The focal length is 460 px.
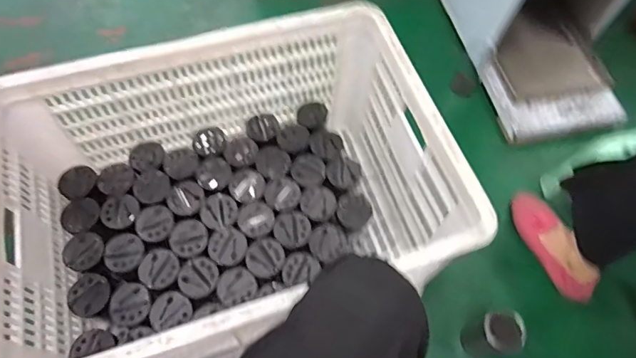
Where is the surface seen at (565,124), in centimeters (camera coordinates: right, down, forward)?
(56.7, -12.6, 102.9)

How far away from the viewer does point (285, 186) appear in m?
0.805

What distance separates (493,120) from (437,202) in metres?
0.440

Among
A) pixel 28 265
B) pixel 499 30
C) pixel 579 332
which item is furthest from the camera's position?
pixel 499 30

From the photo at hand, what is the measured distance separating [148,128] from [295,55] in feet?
0.961

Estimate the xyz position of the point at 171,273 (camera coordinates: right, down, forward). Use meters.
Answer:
(-0.229, 0.146, 0.722)

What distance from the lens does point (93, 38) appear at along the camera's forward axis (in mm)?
1154

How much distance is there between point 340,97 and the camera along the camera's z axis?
93.6cm

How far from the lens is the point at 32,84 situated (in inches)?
24.85

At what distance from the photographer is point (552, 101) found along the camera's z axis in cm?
101.7

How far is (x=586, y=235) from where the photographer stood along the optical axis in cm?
81.9

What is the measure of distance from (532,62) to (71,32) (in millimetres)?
1157

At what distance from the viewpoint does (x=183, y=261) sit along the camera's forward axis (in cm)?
73.2

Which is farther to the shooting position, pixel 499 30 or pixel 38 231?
pixel 499 30

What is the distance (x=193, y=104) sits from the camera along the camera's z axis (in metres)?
0.795

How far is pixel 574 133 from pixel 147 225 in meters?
0.937

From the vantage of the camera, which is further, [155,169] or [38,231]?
[155,169]

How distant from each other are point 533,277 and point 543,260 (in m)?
0.039

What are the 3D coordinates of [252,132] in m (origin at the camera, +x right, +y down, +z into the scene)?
(-0.122, -0.089, 0.844)

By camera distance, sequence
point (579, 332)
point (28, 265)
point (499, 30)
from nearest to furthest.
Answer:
point (28, 265) < point (579, 332) < point (499, 30)

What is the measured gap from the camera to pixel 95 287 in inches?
27.62

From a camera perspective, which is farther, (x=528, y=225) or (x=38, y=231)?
(x=528, y=225)

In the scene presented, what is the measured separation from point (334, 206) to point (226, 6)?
719mm
